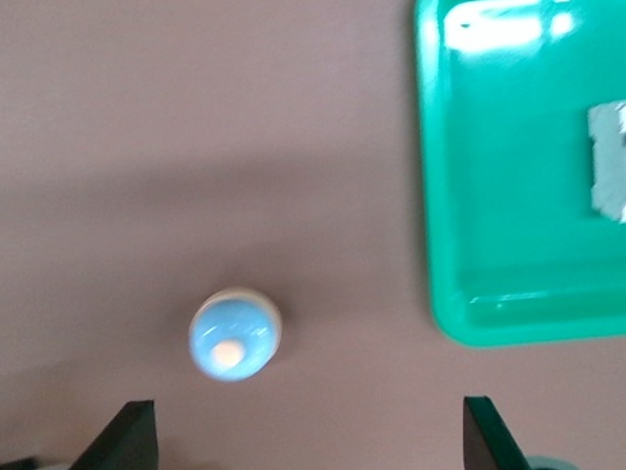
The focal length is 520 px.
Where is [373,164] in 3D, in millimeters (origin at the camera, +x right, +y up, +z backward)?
(43, 50, -367)

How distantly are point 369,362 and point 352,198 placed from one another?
13.1 cm

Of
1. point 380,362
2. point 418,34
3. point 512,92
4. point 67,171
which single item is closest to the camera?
point 418,34

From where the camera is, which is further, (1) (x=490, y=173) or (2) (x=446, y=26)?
(1) (x=490, y=173)

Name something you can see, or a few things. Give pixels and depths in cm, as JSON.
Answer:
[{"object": "blue button", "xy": [233, 333], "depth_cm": 36.4}]

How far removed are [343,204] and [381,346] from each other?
0.381 feet

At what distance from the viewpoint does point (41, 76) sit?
35.9 centimetres

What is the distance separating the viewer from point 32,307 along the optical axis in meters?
0.403

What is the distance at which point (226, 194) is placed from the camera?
376mm

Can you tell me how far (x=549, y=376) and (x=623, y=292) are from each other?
8.7 cm

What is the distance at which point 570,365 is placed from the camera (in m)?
0.401

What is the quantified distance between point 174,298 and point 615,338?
1.121ft

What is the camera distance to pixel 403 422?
419 millimetres

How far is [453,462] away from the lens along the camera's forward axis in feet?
1.401

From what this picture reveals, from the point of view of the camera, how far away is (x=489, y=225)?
37.5 cm

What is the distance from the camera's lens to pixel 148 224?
1.258 feet

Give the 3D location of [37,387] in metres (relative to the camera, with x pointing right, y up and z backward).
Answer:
(-0.214, -0.118, -0.420)

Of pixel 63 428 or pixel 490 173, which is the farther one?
pixel 63 428
